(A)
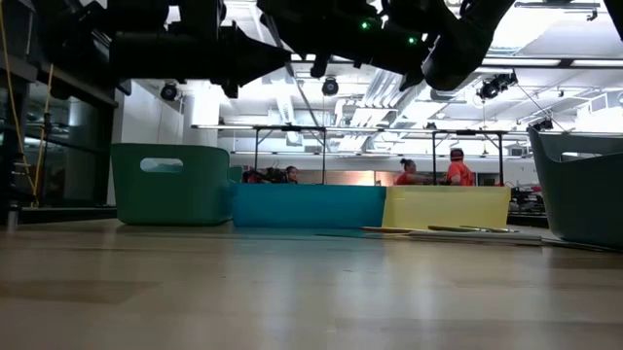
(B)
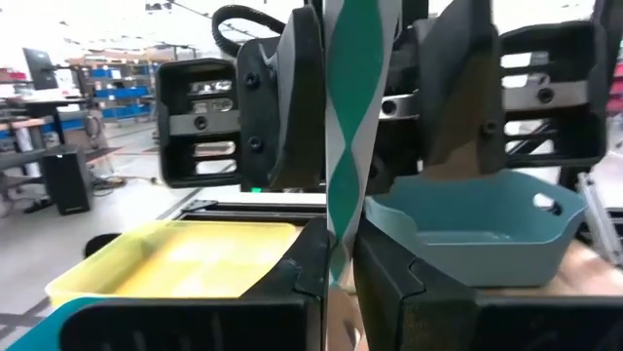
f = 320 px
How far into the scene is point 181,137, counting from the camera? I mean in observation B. 0.5 feet
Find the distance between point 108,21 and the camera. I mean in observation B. 15.4 feet
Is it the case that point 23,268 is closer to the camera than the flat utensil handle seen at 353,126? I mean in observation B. no
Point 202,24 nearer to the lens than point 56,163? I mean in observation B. no
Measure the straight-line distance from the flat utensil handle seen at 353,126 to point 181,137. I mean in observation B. 0.3 feet
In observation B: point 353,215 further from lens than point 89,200 no
